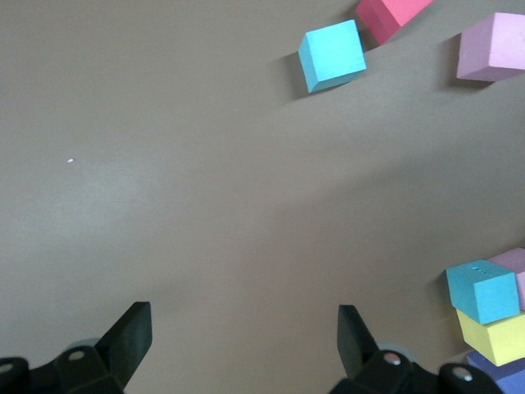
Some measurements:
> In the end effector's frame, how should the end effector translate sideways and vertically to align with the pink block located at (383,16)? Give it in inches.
6.2 in to the right, 10.6 in up.
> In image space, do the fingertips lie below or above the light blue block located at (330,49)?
Below.
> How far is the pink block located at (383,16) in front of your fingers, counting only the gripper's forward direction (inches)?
9.9 in.
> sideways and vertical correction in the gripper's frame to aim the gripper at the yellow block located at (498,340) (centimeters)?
32.6 cm to the right, 15.0 cm down.
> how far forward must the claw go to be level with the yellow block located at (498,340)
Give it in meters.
0.252 m.
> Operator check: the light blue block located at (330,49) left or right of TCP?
Right.
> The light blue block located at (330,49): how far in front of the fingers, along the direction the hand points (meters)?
0.233 m.
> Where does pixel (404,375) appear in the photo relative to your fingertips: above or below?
Below.
